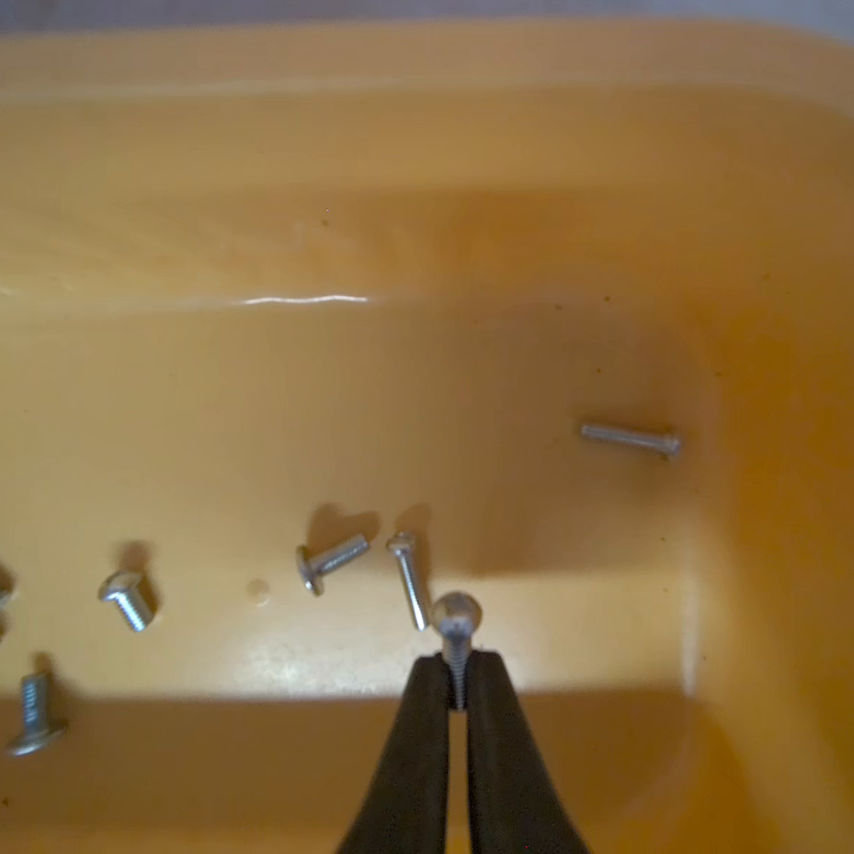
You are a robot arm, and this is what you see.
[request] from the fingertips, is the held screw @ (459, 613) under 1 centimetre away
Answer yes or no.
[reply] No
